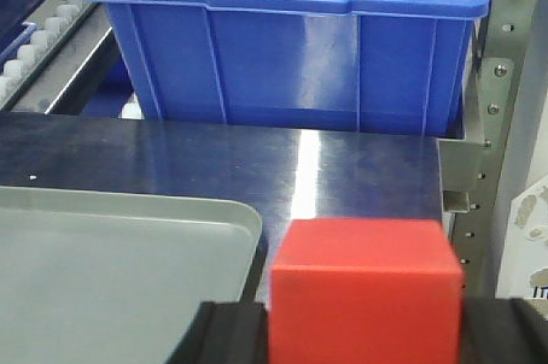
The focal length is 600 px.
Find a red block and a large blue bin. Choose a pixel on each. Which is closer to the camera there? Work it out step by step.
Red block: at (365, 289), depth ~ 9.9 cm
Large blue bin: at (345, 36), depth ~ 52.0 cm
Compare the depths: 9.9 < 52.0
Closer: red block
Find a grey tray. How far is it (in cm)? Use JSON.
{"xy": [93, 280], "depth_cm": 39.6}
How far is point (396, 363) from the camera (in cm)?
10.5
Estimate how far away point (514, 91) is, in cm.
68.2
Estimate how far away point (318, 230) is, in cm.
12.0
